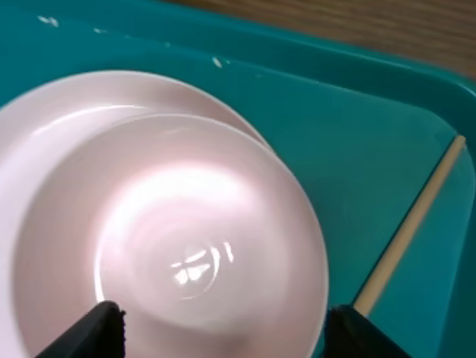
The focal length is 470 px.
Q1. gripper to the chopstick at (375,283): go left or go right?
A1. right

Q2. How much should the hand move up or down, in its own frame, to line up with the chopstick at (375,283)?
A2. Down: 6.4 centimeters.

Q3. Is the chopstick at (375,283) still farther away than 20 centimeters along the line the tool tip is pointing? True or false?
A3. False.

